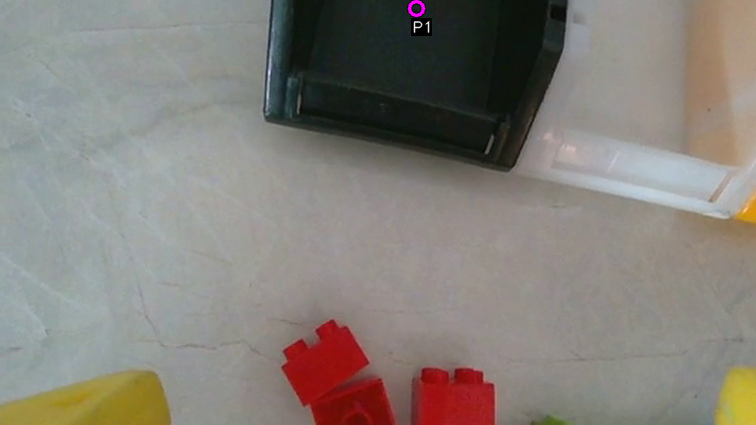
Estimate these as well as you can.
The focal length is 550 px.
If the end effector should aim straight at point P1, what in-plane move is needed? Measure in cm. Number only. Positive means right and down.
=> -1.1, -3.0
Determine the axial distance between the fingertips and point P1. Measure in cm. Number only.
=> 25.4
